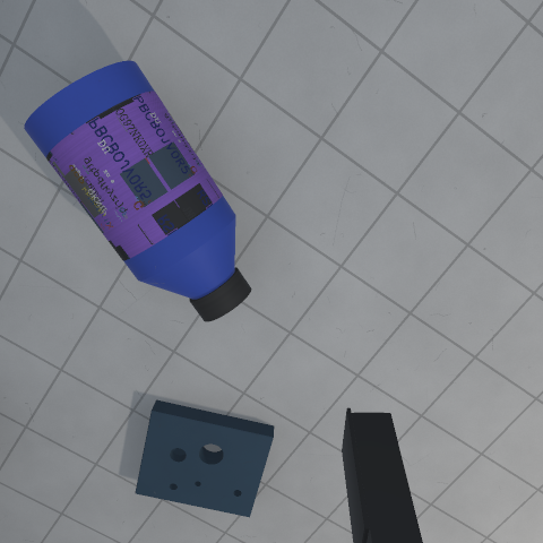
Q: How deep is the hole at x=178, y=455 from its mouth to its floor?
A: 0.006 metres.
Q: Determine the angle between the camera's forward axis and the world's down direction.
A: 19°.
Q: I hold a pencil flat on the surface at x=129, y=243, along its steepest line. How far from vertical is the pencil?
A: 63°.
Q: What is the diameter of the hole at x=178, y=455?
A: 0.011 metres.
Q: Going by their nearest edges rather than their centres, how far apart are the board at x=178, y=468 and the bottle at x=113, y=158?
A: 0.079 metres.
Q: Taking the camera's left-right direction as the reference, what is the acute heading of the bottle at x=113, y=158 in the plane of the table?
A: 58°.
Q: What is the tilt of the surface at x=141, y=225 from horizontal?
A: 4°.
